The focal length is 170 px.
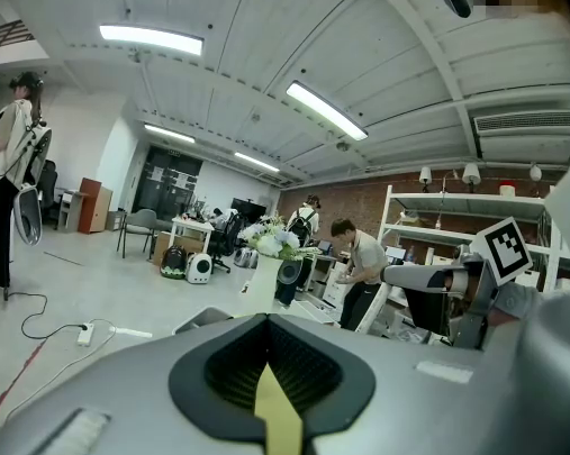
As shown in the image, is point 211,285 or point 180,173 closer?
point 211,285

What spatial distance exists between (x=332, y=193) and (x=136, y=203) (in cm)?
524.2

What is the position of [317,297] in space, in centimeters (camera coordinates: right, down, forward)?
(60.6, 125.0, 292.2)

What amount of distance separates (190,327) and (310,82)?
2577 millimetres

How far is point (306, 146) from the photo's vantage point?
11.332 feet

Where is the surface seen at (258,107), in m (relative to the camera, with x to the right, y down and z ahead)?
(-0.401, -2.003, 2.474)

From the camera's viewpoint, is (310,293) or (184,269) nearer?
(184,269)

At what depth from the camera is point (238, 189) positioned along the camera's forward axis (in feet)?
15.647

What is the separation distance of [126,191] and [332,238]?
545.0cm

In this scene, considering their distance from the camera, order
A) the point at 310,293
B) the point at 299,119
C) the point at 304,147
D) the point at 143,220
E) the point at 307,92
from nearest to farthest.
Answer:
1. the point at 307,92
2. the point at 143,220
3. the point at 299,119
4. the point at 310,293
5. the point at 304,147

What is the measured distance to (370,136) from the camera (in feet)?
8.295

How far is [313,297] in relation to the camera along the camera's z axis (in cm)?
287.8

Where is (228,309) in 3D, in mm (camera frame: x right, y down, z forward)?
(-590, 884, 1634)

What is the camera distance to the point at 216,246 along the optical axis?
263.4 centimetres

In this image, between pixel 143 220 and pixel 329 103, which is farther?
pixel 143 220

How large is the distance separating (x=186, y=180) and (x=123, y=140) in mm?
1936

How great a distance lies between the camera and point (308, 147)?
11.444 feet

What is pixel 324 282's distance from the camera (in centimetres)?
315.3

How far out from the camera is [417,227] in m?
1.870

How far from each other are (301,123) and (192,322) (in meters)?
2.930

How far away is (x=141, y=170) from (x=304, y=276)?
5085 millimetres

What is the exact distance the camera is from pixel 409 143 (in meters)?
2.305

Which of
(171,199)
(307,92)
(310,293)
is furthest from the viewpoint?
(171,199)
